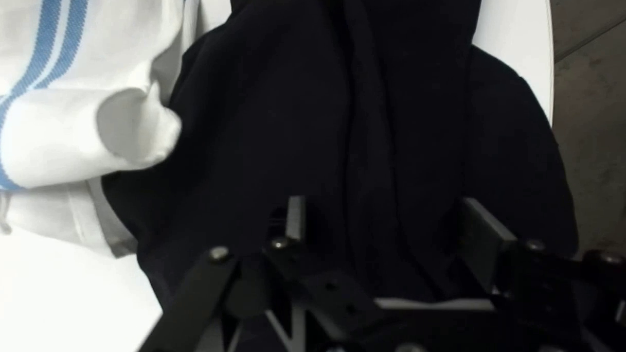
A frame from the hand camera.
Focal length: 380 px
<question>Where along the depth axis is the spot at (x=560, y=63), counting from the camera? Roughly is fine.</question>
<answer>1.07 m.</answer>
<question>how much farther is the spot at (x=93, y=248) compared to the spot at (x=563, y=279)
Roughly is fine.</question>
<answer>0.13 m.</answer>
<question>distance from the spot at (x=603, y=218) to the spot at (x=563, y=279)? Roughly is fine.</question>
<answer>1.23 m.</answer>
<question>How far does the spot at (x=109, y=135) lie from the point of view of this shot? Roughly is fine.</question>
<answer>0.18 m.</answer>
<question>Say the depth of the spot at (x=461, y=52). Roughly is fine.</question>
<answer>0.23 m.</answer>
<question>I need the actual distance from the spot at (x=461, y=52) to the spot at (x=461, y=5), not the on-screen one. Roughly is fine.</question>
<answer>0.03 m.</answer>
